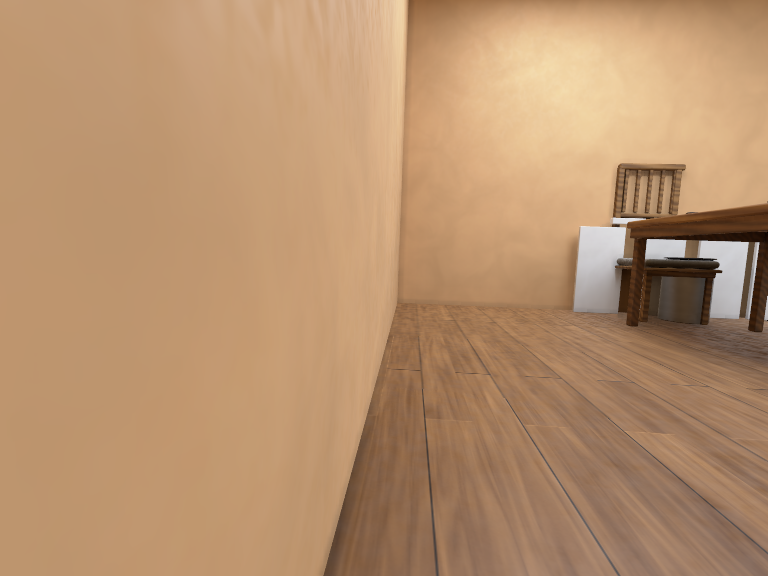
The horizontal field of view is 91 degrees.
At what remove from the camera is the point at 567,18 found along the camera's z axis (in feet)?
10.52

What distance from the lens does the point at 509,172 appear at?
336.2cm

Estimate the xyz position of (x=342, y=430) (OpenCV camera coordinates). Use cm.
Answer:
(-7.5, 25.8, 68.3)

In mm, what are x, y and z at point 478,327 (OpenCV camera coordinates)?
(625, 261, 2490)

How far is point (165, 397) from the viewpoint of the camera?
17.5 cm

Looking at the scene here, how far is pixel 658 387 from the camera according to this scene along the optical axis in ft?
4.72

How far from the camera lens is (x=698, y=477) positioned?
85.0 cm

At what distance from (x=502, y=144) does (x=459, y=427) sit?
9.686 feet

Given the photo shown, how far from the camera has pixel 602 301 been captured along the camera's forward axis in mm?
3300

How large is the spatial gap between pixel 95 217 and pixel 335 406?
1.703 ft

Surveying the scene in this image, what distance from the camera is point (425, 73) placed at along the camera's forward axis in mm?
3332

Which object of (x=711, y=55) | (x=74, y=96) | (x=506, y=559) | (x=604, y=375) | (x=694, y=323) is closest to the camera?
(x=74, y=96)

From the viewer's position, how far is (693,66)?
317.3 cm

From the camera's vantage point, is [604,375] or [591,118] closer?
[604,375]

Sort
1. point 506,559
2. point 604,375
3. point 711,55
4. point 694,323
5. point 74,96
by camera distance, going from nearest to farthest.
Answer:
point 74,96 < point 506,559 < point 604,375 < point 694,323 < point 711,55

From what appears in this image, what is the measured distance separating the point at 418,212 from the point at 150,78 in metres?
3.38

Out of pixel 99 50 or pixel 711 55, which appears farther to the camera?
pixel 711 55

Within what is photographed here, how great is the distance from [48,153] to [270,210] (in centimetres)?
18.2

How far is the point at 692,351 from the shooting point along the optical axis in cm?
202.9

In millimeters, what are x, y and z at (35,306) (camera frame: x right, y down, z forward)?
(-104, 6, 112)

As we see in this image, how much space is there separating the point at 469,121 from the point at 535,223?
1083 mm

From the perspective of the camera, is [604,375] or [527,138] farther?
[527,138]

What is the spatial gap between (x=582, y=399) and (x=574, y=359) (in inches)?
21.67
